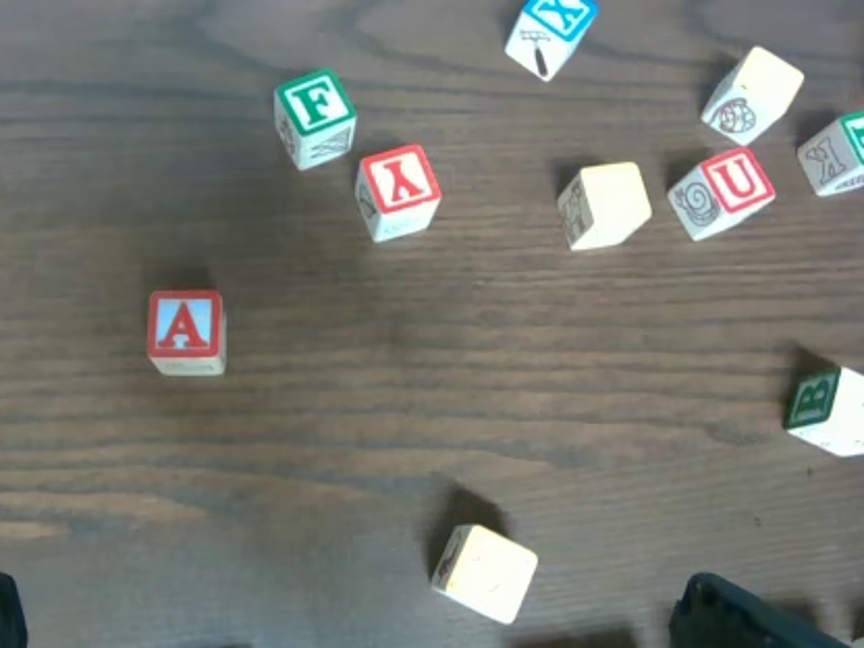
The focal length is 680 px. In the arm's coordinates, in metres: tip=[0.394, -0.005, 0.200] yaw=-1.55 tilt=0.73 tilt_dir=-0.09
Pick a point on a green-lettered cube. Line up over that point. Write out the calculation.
Green-lettered cube: at (844, 408)
Spot straight below the gripper: (293, 578)
Offset right in the image ~ 0.247 m
Offset up in the image ~ 0.076 m
Image right, in the arm's axes = (cos(yaw), sin(yaw)) = (cos(-1.55), sin(-1.55)) = (0.021, -1.000)
Image up, in the arm's axes = (-sin(yaw), cos(yaw)) = (1.000, 0.021)
Move = offset right * image right + offset up * image up = 0.247 * (0.021, -1.000) + 0.076 * (1.000, 0.021) = (0.081, -0.245) m
Goal = tip + move = (0.394, -0.005) + (0.081, -0.245) = (0.475, -0.250) m
Distance to move = sqrt(0.081**2 + (-0.245)**2) = 0.258 m
Lined up already (within 0.02 m)? 0.258 >= 0.02, so no
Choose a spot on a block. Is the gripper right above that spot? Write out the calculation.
Block: at (757, 92)
Spot straight below the gripper: (293, 578)
Offset right in the image ~ 0.229 m
Offset up in the image ~ 0.239 m
Image right, in the arm's axes = (cos(yaw), sin(yaw)) = (cos(-1.55), sin(-1.55)) = (0.021, -1.000)
Image up, in the arm's axes = (-sin(yaw), cos(yaw)) = (1.000, 0.021)
Move = offset right * image right + offset up * image up = 0.229 * (0.021, -1.000) + 0.239 * (1.000, 0.021) = (0.244, -0.224) m
Goal = tip + move = (0.394, -0.005) + (0.244, -0.224) = (0.638, -0.229) m
Distance to move = sqrt(0.244**2 + (-0.224)**2) = 0.331 m
Lined up (within 0.02 m)? 0.331 >= 0.02, so no
